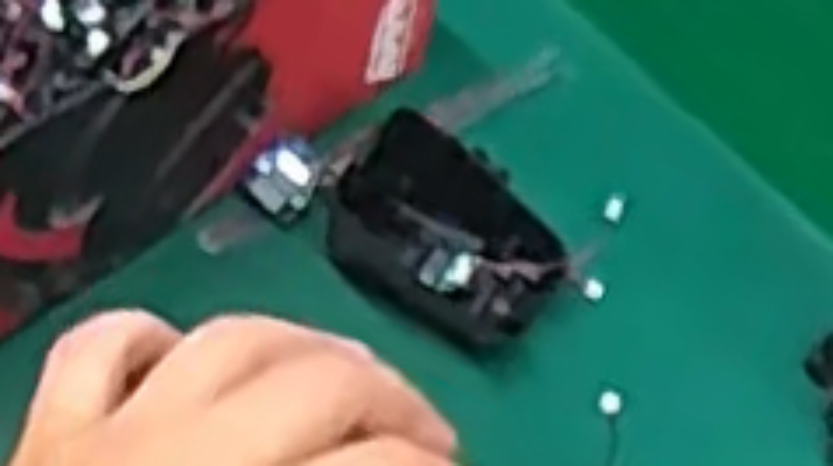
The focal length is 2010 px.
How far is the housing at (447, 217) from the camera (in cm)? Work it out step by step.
Edge pixels: (347, 162), (537, 315)
Real size ≈ 7.4 cm
Apparent size = √((537 - 347)² + (315 - 162)²) = 244 px
Distance from the camera = focal length × real size / apparent size = 2010 × 7.4 / 244 = 61.0 cm
